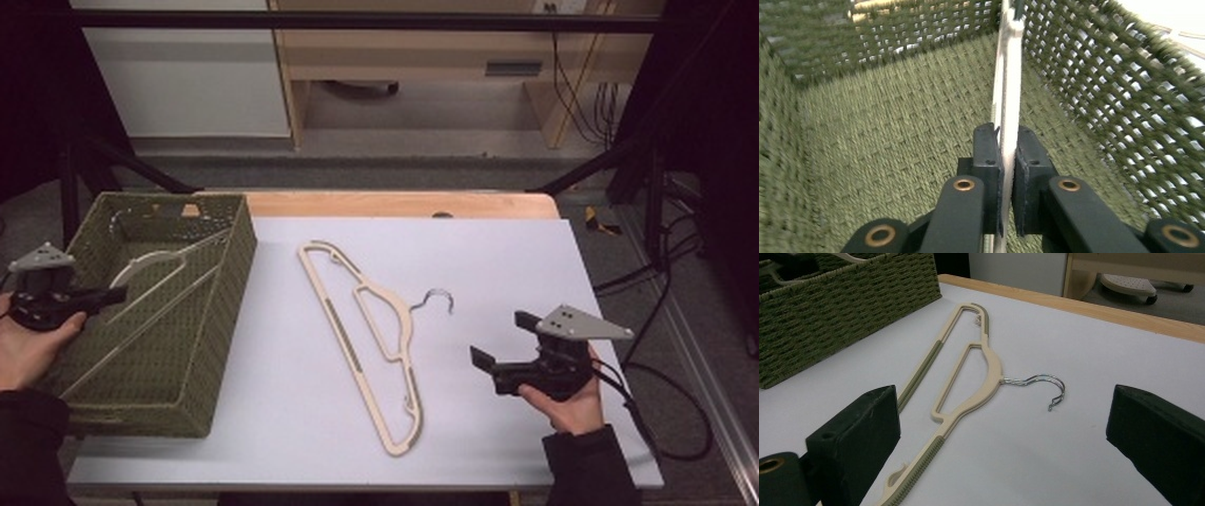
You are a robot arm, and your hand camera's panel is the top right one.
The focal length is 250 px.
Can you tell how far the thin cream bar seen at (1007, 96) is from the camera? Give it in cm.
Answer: around 8.8 centimeters
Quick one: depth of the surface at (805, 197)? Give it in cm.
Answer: around 19.0 centimeters
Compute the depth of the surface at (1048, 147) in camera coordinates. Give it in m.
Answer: around 0.244 meters
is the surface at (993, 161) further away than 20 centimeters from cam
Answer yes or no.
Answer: no
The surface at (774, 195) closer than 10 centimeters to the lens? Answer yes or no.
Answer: no
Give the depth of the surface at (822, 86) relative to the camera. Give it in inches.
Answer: around 10.4 inches
